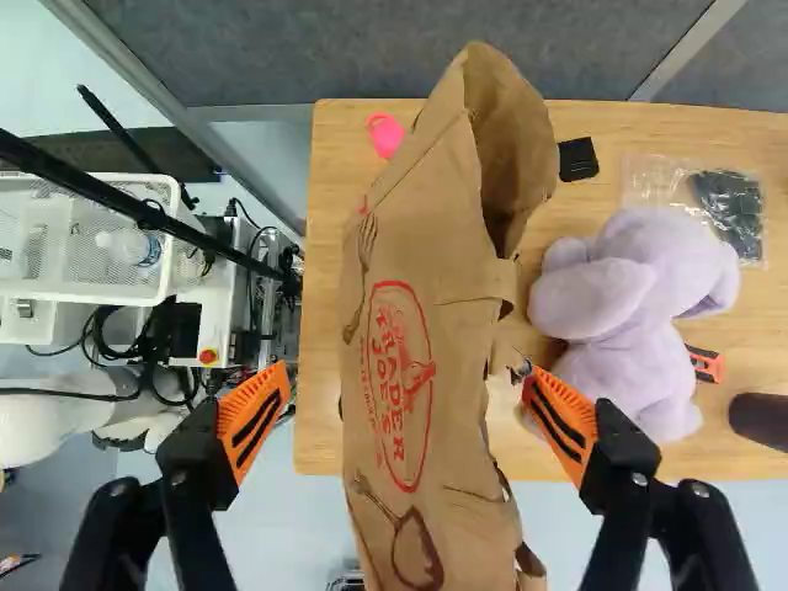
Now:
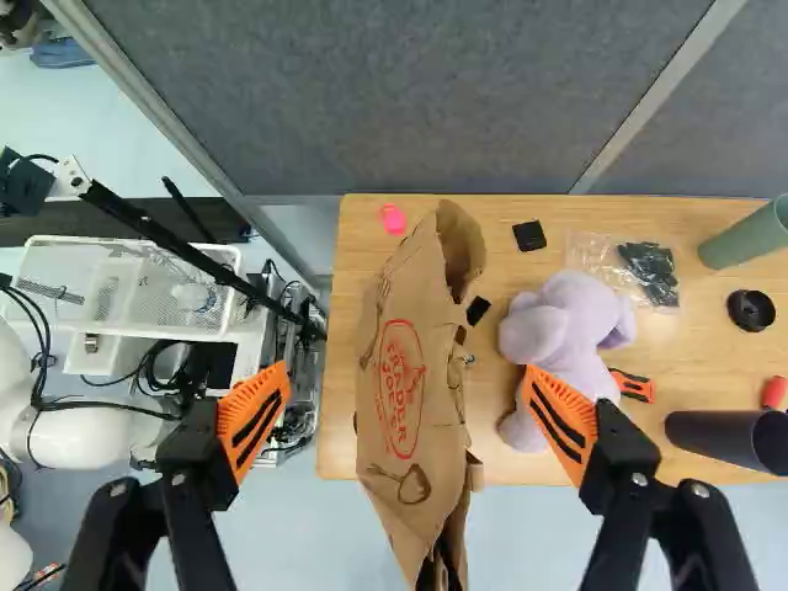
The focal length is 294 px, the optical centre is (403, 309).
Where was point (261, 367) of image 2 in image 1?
[232, 334]
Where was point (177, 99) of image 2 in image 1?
out of view
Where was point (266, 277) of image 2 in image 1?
[230, 221]
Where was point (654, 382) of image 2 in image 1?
[722, 357]
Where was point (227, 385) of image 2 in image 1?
[193, 354]
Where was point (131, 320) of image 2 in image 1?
[67, 279]
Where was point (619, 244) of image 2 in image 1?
[695, 173]
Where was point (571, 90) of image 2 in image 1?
out of view
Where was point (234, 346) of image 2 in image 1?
[198, 307]
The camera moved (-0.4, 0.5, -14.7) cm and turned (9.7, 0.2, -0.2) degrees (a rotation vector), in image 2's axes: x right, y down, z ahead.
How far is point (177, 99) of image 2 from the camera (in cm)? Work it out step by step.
Match in image 1: out of view, so can't triangulate
Depth by eye ≈ 49.6 cm
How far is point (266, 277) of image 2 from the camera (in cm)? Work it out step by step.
Match in image 1: (230, 221)
Lens distortion: small
With the camera's turn undone = (230, 221) rotated by (-9.7, -0.2, 0.2) degrees = (235, 272)
Disparity in x = 235 - 266 = -31 px
Pixels from centre = 235 - 403 = -168 px
Depth = (focal length · move right - pixels from centre · move ahead) / disparity = (294 · (-0.4) - (-168) · (-14.7)) / (-31) = (-117.6 - 2469.6) / (-31) = -2587.2 / (-31) = 83.5 cm
